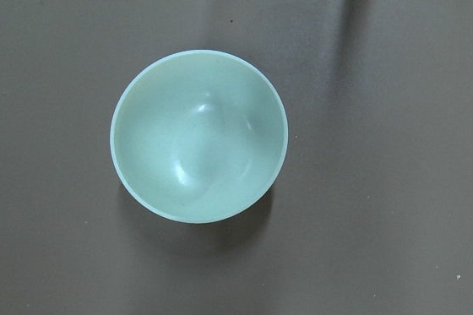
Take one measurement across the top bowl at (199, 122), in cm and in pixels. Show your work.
Real size: about 13.5 cm
Edge pixels: (110, 136), (287, 136)
Apparent size = 287 - 110 = 177 px
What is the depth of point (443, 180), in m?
0.34
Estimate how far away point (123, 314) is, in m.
0.34
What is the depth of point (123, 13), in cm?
36.9
